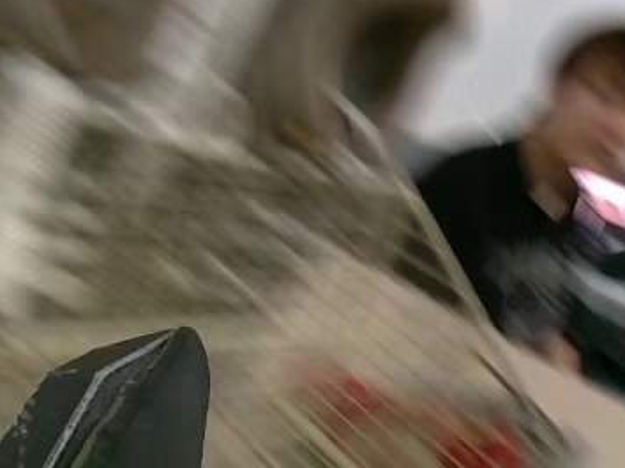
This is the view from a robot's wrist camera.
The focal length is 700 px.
<question>Give me the range from the camera to the spot at pixel (48, 0). I need it in centimetres. Tell me briefly.</question>
<answer>Around 20 cm.</answer>
<question>Depth estimate for the spot at pixel (225, 283), please. I need it in centimetres. Tell me briefly.</question>
<answer>30 cm.</answer>
<question>What's the depth to the spot at pixel (315, 67)? I need it in centimetres. Tell me briefly.</question>
<answer>Maybe 27 cm.</answer>
<question>At what distance from the camera does the spot at pixel (318, 119) appear? I need it in centimetres. Tell me briefly.</question>
<answer>28 cm.</answer>
<question>What's the as-the-crow-flies distance from the spot at pixel (225, 283) to the spot at pixel (48, 0)? I need it in centimetres. Tell me briefly.</question>
<answer>~14 cm</answer>
<question>What depth would a depth sensor at the camera report for the spot at pixel (128, 391)? I need it in centimetres. Tell me briefly.</question>
<answer>Somewhere near 7 cm.</answer>
<question>Is the spot at pixel (345, 69) less than 25 cm from the camera? (Y/N)</question>
<answer>N</answer>
<question>Does the gap between the lens and the spot at pixel (399, 60) exceed 63 cm? (Y/N)</question>
<answer>N</answer>
